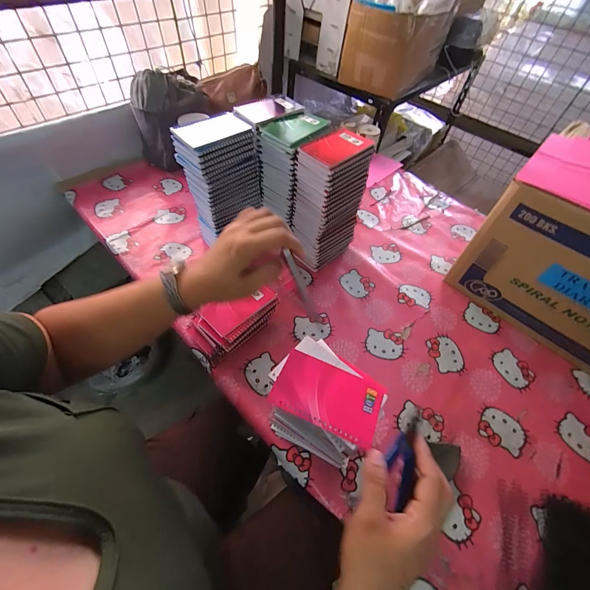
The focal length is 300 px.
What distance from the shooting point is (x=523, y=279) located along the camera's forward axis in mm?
611

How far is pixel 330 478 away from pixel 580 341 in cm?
56.2

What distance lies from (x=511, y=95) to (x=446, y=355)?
4.875ft

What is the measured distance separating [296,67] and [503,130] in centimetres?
109.8

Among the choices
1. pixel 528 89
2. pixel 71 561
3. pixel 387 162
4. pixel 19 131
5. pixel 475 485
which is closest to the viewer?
pixel 71 561

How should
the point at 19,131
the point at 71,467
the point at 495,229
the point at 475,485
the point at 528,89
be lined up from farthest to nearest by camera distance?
1. the point at 528,89
2. the point at 19,131
3. the point at 495,229
4. the point at 475,485
5. the point at 71,467

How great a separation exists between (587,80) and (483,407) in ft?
4.938

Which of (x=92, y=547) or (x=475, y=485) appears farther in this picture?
(x=475, y=485)

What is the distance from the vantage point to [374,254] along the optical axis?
79.9 centimetres

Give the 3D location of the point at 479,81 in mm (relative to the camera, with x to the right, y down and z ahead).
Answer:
(893, -1033, 1448)

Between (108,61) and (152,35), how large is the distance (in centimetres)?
15.3

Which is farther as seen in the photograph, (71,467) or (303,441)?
(303,441)

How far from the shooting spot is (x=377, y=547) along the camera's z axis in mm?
239

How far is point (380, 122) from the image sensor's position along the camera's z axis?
105.5 cm

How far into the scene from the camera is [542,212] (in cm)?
51.9

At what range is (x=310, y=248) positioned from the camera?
2.307 ft

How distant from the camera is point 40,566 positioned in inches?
7.09

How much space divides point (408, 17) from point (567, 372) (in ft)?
3.179

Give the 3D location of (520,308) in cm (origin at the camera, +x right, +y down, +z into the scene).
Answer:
(49.0, 2.9, 65.1)

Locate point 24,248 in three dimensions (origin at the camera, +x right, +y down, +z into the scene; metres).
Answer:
(-0.803, -0.137, 0.887)

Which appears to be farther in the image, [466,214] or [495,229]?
[466,214]

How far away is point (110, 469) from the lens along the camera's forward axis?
0.825 feet

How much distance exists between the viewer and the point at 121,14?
774 mm
